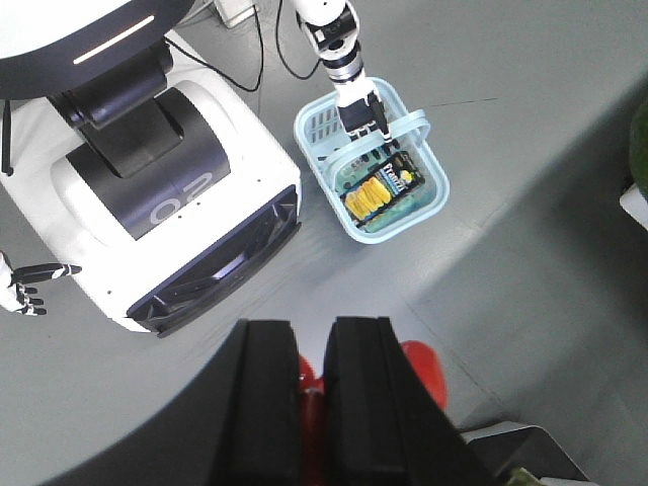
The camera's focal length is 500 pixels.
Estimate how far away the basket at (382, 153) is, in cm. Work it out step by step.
True size ≈ 24.2 cm
Endpoints: (320, 186), (429, 129)
Size in the image = √((429 − 320)² + (186 − 129)²) = 123 px
Depth = focal length × true size ÷ size in the image = 500 × 24.2 ÷ 123 = 98.4 cm
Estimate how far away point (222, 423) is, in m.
0.077
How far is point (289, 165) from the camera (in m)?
0.943
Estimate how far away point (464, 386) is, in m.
1.116
